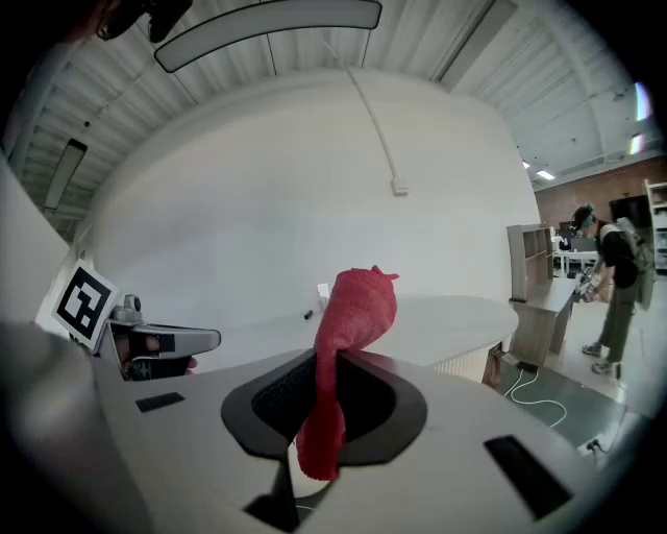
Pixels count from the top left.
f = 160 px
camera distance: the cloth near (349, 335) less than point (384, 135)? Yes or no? yes
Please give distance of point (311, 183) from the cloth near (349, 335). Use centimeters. My estimate is 81.9 cm.
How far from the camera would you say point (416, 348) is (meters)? Roughly 0.328 m from the viewpoint.
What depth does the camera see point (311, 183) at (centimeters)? Looks like 75.1 cm.
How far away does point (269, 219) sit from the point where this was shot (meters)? 0.749 m from the camera.
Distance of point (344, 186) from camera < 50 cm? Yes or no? no
